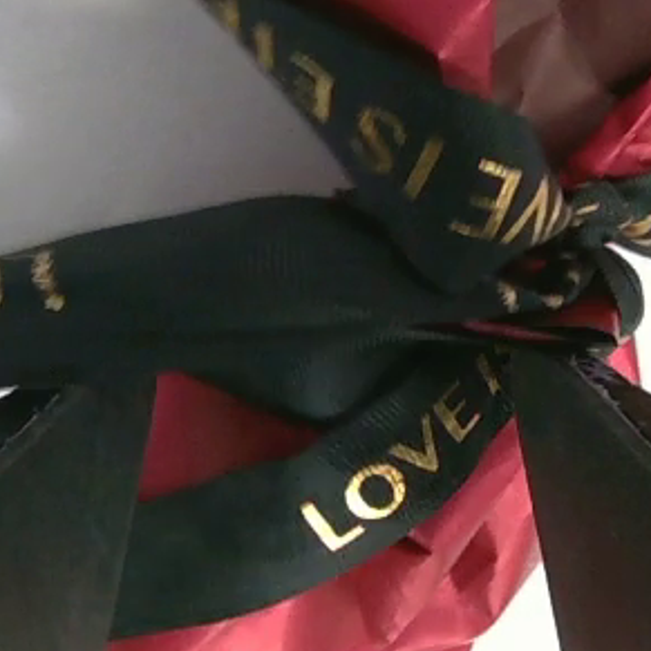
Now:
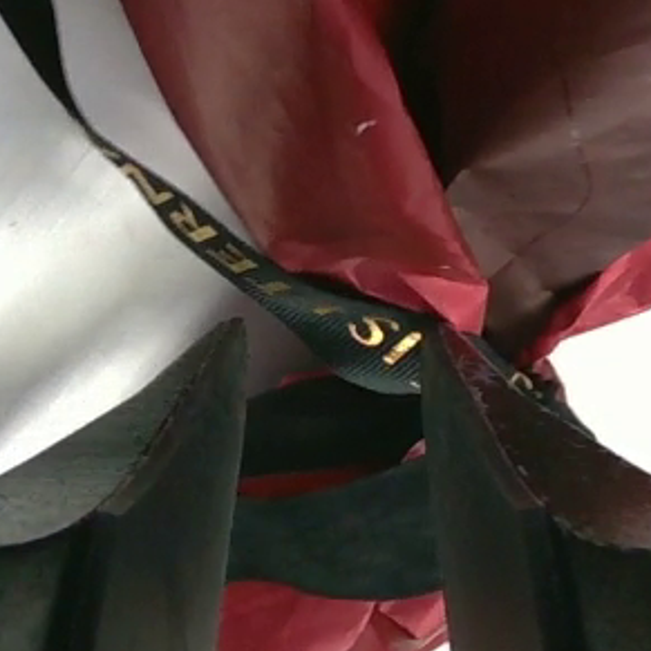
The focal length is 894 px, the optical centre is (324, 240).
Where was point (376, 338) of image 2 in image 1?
moved
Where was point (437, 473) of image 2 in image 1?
on the gripper
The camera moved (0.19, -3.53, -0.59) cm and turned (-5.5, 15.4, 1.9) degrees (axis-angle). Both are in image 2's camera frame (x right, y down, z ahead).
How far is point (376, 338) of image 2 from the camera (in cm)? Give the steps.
In image 1: it moved, so can't triangulate
Estimated depth ≈ 15.6 cm
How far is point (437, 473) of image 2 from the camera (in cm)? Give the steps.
In image 1: it moves with the camera, so can't triangulate
Estimated depth ≈ 12.7 cm
